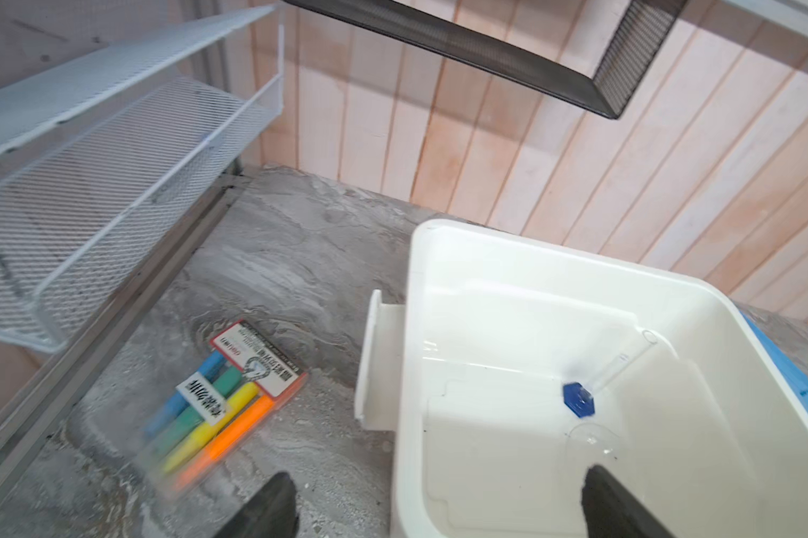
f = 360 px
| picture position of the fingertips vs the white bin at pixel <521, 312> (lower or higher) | lower |
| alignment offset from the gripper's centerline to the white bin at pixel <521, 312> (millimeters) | right 92, down 108 |
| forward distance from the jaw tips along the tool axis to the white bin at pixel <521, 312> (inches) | 10.4 |
